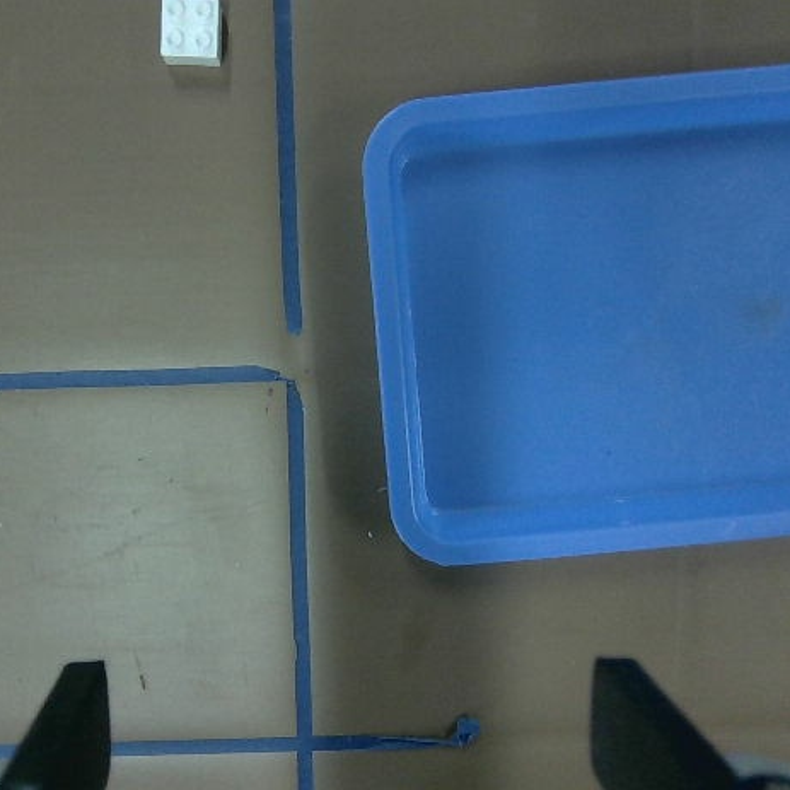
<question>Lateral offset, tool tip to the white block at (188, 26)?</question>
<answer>left by 74 mm</answer>
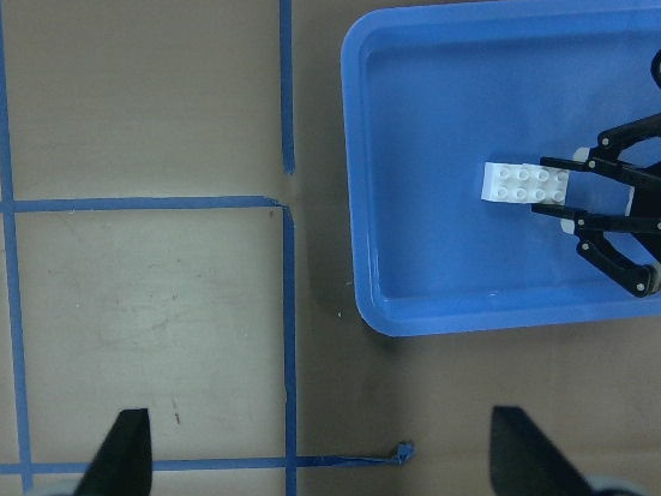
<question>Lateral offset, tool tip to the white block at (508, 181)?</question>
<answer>right by 175 mm</answer>
